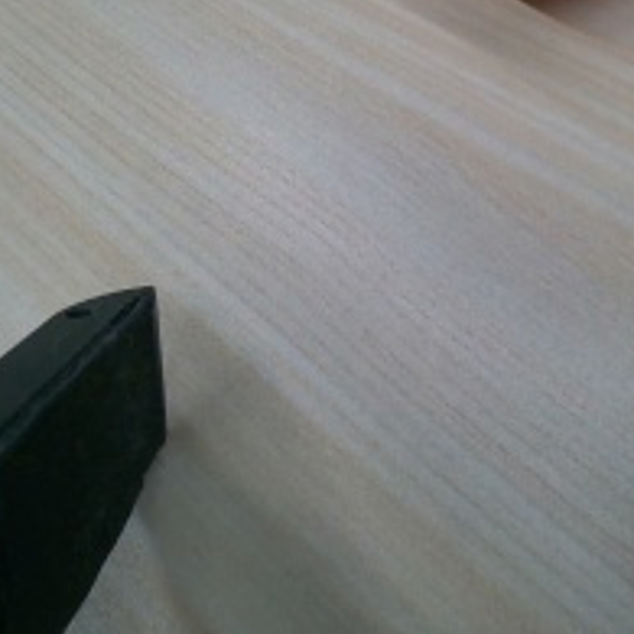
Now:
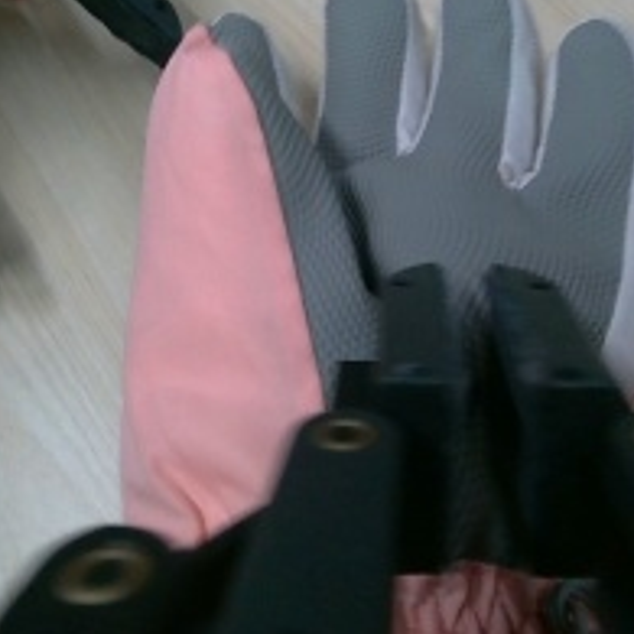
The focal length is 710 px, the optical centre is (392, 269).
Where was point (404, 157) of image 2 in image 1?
out of view
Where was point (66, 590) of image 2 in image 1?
on the gripper
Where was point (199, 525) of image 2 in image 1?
out of view
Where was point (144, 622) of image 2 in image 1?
on the gripper
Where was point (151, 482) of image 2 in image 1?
out of view
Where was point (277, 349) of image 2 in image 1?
out of view
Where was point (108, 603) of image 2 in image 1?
on the gripper
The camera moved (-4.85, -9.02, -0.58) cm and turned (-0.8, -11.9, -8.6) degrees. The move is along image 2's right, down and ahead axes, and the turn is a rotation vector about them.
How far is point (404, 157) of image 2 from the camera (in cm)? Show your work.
In image 1: out of view, so can't triangulate
Depth ≈ 14.2 cm
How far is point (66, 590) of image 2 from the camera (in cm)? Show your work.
In image 1: it moves with the camera, so can't triangulate
Depth ≈ 5.4 cm
